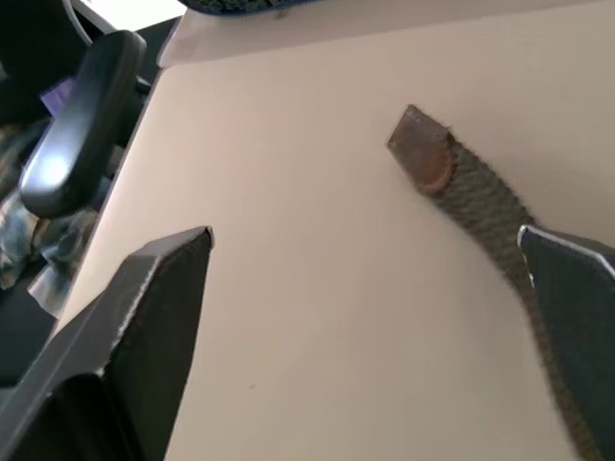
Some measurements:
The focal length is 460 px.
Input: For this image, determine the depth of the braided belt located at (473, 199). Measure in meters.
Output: about 0.196 meters
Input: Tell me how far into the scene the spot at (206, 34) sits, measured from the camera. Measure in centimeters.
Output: about 36.0 centimeters
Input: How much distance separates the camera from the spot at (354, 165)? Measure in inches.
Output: about 9.3 inches
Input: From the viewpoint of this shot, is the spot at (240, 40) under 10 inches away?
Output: no
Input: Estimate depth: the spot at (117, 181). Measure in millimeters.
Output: about 338 millimeters
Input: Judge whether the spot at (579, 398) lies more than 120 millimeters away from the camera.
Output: no
